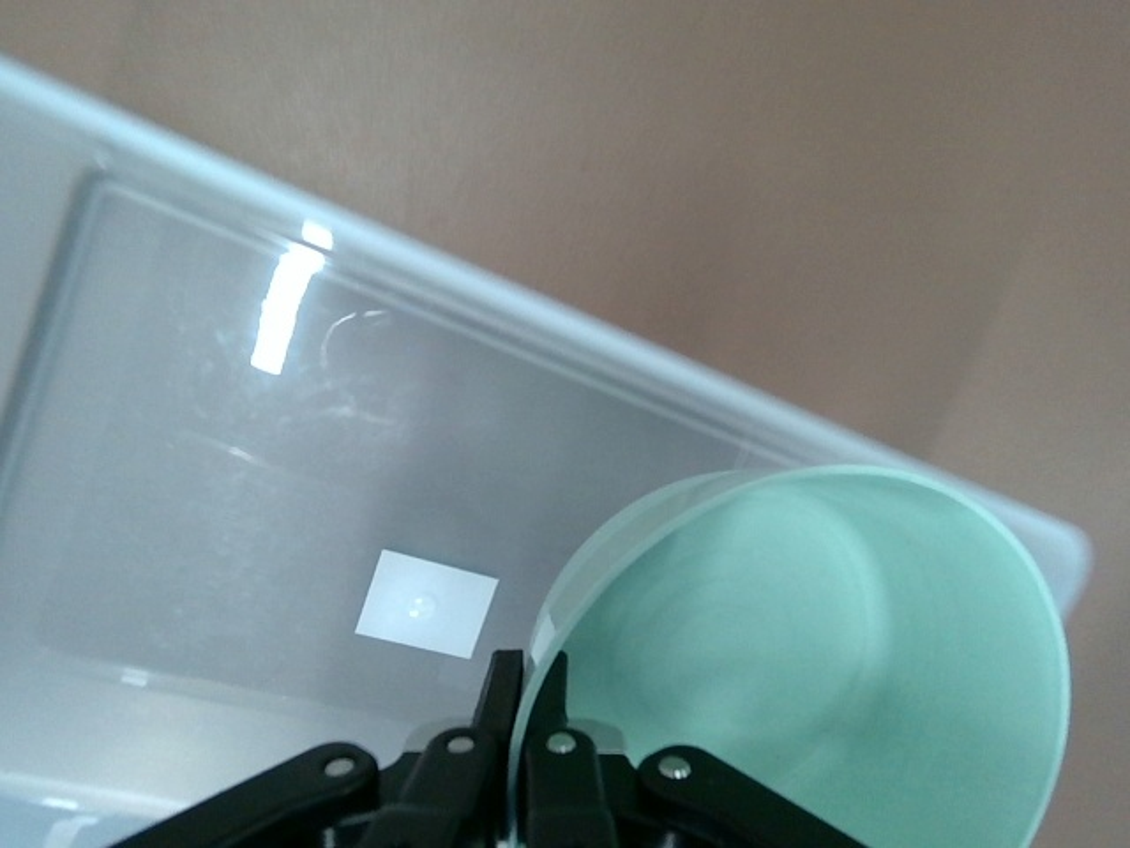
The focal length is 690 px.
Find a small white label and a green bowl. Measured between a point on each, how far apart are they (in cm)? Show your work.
Small white label: pixel (426, 605), depth ≈ 26.0 cm
Green bowl: pixel (844, 631), depth ≈ 18.0 cm
Offset across the image ≈ 12.8 cm
Depth offset = 26.0 − 18.0 = 8.0 cm
Straight-line distance = √(offset across the image² + depth offset²) = √(12.8² + 8.0²) = 15.1 cm
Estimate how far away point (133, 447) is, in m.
0.230
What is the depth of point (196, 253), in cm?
22.2
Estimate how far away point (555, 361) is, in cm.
25.4
